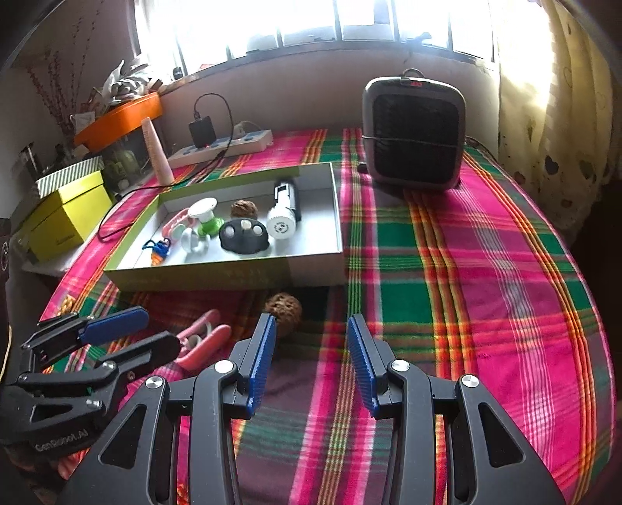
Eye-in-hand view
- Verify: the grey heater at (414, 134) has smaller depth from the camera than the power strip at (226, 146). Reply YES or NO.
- YES
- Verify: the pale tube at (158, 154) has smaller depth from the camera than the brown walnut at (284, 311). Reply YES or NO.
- NO
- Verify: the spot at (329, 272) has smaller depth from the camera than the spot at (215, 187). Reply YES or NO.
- YES
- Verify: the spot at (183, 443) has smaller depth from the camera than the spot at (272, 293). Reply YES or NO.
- YES
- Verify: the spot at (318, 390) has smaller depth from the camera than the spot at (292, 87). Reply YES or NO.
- YES
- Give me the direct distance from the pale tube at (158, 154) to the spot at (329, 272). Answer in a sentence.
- It comes to 408 millimeters.
